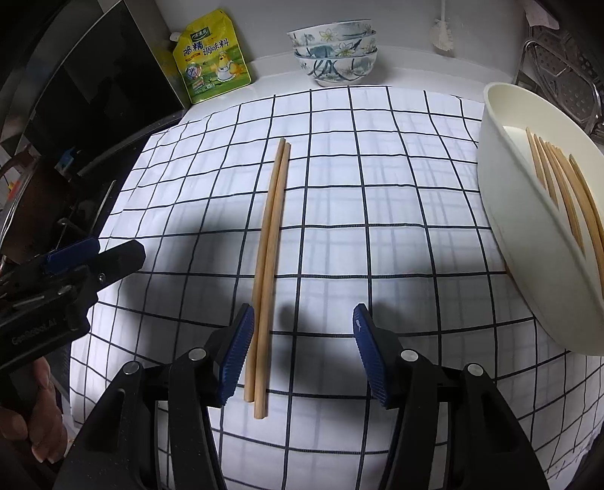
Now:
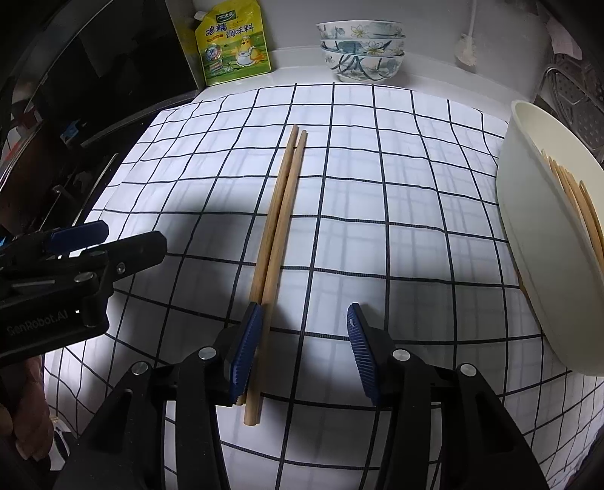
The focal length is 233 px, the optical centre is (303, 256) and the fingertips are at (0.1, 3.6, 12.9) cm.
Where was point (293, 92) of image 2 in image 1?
[272, 104]
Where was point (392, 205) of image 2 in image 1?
[371, 207]
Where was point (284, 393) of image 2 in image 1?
[284, 388]
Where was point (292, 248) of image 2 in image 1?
[283, 258]
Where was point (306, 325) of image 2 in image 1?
[298, 326]
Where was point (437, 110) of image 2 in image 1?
[414, 103]
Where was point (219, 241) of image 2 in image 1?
[217, 257]
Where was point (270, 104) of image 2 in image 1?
[252, 119]
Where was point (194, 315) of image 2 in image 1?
[203, 326]
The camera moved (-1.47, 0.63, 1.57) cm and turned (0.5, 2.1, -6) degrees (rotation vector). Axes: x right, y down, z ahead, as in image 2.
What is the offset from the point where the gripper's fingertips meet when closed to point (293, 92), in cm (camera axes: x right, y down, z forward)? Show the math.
In image 1: (272, 104)
Lens distortion: significant, but it mostly cancels in the depth
Without the rotation = (272, 104) rotated by (-0.5, -2.1, 6) degrees = (279, 103)
Parallax in x = 279 − 293 = -14 px
Pixels from centre = 279 − 303 = -24 px
Depth = (focal length × move right − pixels from centre × move ahead) / parallax = (233 × (-1.47) − (-24) × 1.57) / (-14) = (-342.51 − (-37.68)) / (-14) = -304.83 / (-14) = 21.8 cm
Right of the camera ≈ -1.2 cm
Down from the camera ≈ -18.9 cm
Offset = (right, down, depth) − fingertips = (-1.2, -18.9, 21.8) − (0.1, 3.6, 12.9) = (-1.3, -22.5, 8.9) cm
Between the fingers? no
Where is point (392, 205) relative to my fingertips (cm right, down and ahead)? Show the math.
In image 1: (371, 207)
Lens distortion: too large to triangulate
Estimated depth ≈ 15.6 cm
Right of the camera ≈ 6.4 cm
Down from the camera ≈ -3.7 cm
Offset = (right, down, depth) − fingertips = (6.4, -3.7, 15.6) − (0.1, 3.6, 12.9) = (6.3, -7.3, 2.7) cm
Between the fingers? no
